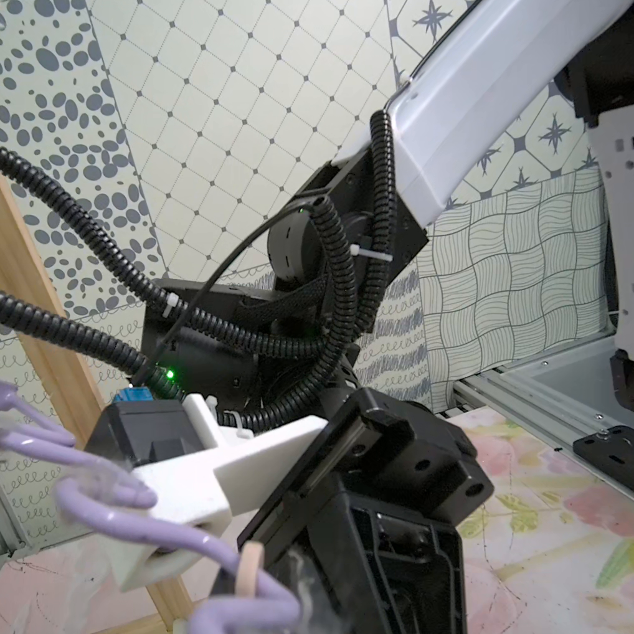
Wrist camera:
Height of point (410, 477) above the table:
23.1 centimetres
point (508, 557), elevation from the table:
0.0 centimetres
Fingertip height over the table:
26.5 centimetres
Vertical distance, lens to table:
34.2 centimetres
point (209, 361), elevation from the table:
27.5 centimetres
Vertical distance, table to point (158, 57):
50.6 centimetres
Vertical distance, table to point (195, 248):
29.6 centimetres
